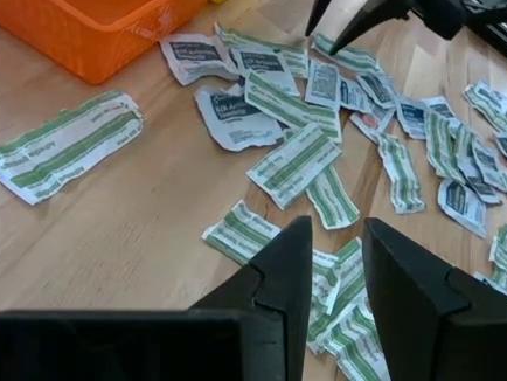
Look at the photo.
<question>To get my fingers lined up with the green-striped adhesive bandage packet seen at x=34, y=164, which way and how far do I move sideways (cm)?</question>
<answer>14.8 centimetres left</answer>
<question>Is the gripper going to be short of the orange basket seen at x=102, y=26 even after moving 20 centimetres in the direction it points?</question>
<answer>no</answer>
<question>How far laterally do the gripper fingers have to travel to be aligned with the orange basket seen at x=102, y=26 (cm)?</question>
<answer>11.1 centimetres left</answer>
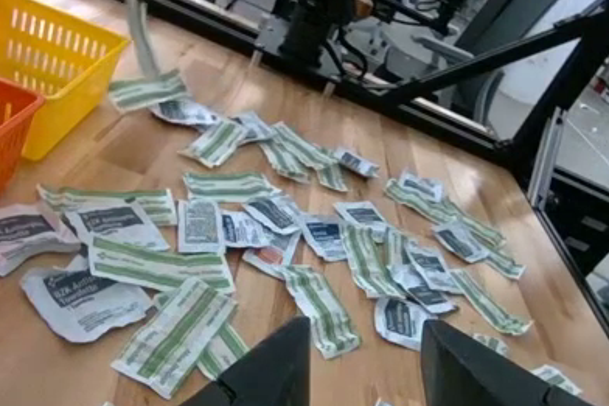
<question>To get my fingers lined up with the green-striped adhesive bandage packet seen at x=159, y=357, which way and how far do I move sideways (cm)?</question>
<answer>9.9 centimetres left</answer>
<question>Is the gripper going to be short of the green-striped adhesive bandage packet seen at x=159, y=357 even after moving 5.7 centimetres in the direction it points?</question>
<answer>yes</answer>
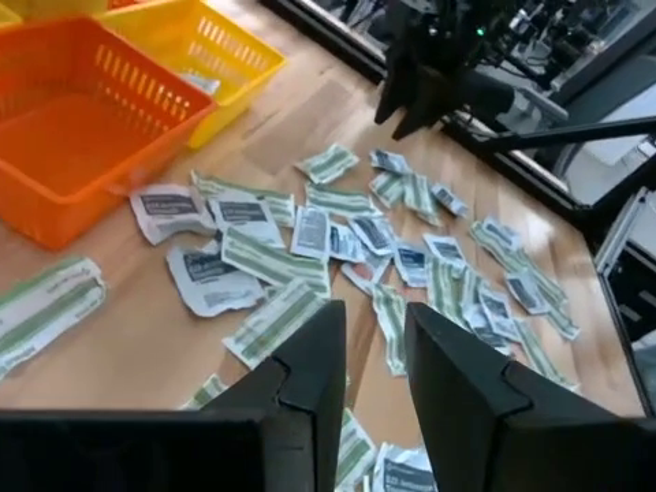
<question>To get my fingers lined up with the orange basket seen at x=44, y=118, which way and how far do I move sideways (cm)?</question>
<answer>21.4 centimetres left</answer>
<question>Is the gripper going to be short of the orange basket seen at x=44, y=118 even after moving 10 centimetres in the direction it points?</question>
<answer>yes</answer>
